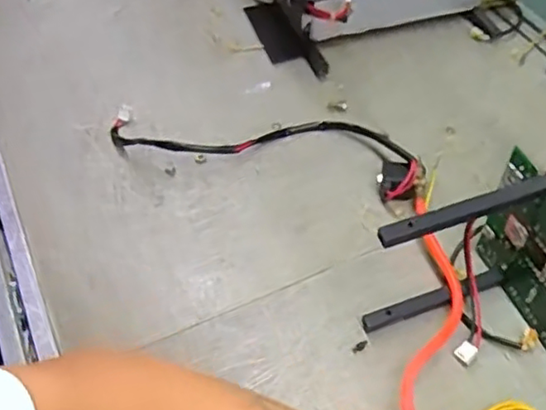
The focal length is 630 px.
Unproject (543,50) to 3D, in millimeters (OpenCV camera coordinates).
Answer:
(331, -188, 752)

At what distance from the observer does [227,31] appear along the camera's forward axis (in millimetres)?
764

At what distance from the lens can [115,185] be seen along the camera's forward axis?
61.1 cm

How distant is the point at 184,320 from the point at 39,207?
0.643ft

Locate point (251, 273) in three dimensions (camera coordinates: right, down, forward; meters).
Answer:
(-0.018, 0.059, 0.539)

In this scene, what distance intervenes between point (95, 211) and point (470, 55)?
1.523 ft

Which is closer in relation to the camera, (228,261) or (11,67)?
(228,261)

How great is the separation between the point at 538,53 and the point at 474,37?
0.078 m

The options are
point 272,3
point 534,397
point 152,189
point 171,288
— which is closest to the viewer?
point 534,397

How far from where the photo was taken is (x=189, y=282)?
53.8 centimetres

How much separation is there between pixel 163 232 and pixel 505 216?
0.974 ft

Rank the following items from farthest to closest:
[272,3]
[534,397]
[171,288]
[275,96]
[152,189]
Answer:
[272,3]
[275,96]
[152,189]
[171,288]
[534,397]

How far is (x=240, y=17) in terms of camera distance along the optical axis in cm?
79.4

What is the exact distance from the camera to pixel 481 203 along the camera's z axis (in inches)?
16.42

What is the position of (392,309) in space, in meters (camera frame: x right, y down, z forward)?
(0.097, 0.085, 0.504)

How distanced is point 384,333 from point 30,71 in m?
0.568

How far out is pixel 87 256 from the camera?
55.6cm

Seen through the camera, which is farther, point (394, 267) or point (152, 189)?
point (152, 189)

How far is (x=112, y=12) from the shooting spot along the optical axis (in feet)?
2.619

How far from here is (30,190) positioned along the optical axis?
2.049ft

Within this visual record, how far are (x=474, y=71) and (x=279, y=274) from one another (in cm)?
36.6

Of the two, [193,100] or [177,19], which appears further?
[177,19]

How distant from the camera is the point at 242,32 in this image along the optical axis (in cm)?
76.9
